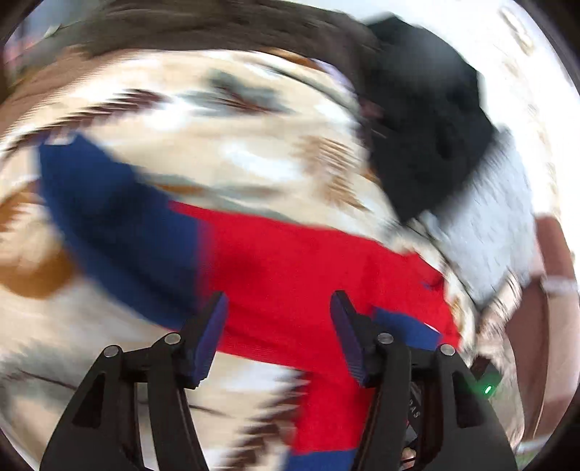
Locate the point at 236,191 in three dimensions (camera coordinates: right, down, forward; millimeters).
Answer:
(-41, -44, 211)

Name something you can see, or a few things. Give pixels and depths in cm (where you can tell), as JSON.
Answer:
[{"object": "black cloth", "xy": [428, 120], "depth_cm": 29.1}, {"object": "grey pillow", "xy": [493, 225]}, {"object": "cream patterned bedcover", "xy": [225, 145], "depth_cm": 22.3}]

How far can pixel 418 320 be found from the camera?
27.8 cm

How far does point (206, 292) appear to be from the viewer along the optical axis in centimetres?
15.6

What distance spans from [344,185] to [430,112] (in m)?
0.23

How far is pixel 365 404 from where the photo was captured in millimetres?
187

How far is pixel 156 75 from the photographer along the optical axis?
8.08 inches

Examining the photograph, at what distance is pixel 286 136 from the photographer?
0.898 ft

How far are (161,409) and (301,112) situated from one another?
1.165ft

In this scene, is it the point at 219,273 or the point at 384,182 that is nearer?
the point at 219,273

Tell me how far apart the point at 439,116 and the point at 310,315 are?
15.67 inches

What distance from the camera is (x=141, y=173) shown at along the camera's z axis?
0.17m

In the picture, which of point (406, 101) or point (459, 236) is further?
point (459, 236)

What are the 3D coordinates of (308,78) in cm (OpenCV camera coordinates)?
(5.2, -28.1, 32.0)

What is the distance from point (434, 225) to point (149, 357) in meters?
0.51

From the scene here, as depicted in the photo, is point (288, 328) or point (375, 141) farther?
point (375, 141)

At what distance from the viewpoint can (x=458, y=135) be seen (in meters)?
0.29

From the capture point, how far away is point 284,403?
6.14 inches
